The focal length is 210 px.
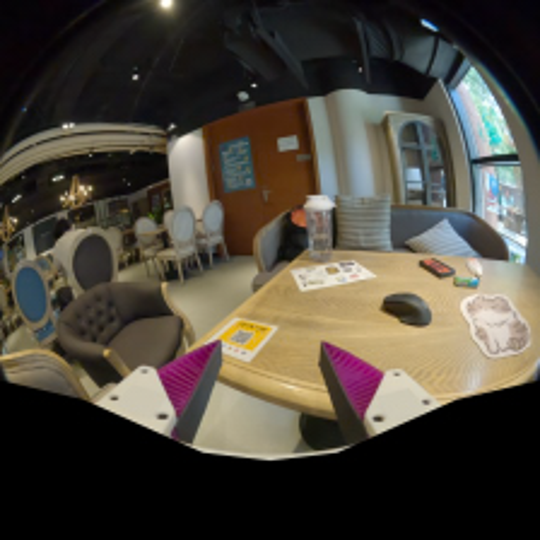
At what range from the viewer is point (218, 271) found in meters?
3.24

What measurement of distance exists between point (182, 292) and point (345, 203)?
222.4 cm

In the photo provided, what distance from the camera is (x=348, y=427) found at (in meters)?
0.07

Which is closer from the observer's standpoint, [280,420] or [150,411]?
[150,411]

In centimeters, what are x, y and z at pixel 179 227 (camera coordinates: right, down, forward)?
(-125.8, -57.4, 270.1)

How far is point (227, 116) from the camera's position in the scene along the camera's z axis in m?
2.77

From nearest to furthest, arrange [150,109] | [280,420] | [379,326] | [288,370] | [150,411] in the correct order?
1. [150,411]
2. [288,370]
3. [379,326]
4. [280,420]
5. [150,109]

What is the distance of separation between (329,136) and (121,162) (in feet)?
16.13

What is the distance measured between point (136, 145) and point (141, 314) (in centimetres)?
374.7

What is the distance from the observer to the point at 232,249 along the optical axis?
12.918 ft

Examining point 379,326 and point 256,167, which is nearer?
point 379,326

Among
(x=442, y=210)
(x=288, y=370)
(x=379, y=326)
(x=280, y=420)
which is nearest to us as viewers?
(x=288, y=370)

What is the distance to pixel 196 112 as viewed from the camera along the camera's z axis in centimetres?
283.8

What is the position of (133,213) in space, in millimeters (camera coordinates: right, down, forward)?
(-4256, -1741, 5398)

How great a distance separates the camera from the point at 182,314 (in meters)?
1.13

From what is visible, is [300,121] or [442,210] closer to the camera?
[442,210]

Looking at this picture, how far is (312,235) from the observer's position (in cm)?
70.6

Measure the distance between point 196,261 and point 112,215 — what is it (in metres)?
4.14

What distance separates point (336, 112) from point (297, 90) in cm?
67.9

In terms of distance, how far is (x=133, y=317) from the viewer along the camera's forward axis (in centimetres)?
105.1

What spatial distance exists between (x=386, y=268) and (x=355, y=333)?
34.6 centimetres

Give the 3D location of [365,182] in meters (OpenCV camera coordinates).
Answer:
(1.260, -1.160, 2.435)

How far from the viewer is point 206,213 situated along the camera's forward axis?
3.15 metres
